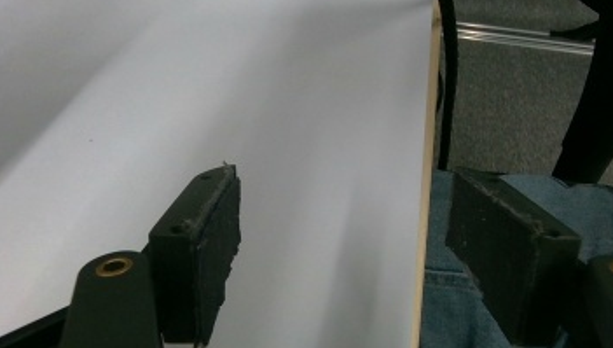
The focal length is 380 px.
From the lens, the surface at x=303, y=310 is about 17.2cm away.
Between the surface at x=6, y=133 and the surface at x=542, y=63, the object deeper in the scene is the surface at x=542, y=63.
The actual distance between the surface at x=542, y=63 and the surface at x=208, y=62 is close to 133.1cm.
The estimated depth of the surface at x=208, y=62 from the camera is 26.4cm.
